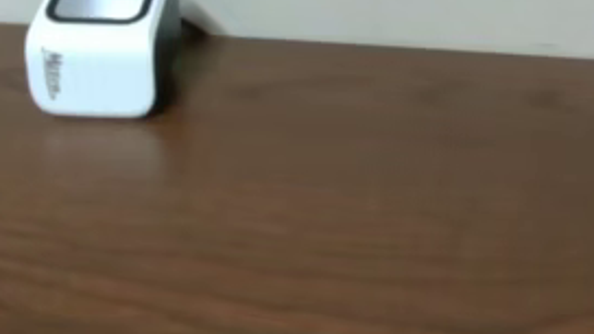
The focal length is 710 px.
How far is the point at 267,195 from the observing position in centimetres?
42.2

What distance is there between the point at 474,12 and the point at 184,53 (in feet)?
0.79

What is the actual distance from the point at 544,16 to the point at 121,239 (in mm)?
369

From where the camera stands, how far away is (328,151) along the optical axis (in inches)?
18.16

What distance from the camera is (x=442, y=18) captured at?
56.7 centimetres

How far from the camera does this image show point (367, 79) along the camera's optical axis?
546 millimetres

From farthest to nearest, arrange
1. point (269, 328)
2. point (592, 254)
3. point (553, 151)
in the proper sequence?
point (553, 151)
point (592, 254)
point (269, 328)

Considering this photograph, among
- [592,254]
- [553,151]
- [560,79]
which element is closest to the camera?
[592,254]

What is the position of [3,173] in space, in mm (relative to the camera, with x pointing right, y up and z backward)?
(-177, -4, -444)

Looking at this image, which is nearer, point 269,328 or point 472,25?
point 269,328

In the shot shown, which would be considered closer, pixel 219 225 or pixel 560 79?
pixel 219 225

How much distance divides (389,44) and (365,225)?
0.791 ft

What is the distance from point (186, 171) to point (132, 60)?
8.4 centimetres

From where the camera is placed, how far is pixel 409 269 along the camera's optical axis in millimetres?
366

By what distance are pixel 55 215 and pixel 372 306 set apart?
188 mm

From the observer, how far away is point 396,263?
1.212 ft

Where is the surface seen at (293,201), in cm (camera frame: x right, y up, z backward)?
(-0.1, -2.0, -41.6)

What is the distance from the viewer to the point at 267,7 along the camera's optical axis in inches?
23.27

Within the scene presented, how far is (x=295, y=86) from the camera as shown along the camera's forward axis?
1.774 ft

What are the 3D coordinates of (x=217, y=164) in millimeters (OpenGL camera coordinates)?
(-49, 2, -451)

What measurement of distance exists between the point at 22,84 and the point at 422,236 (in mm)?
334

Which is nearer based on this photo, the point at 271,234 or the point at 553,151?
the point at 271,234

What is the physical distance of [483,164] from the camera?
44.6 cm
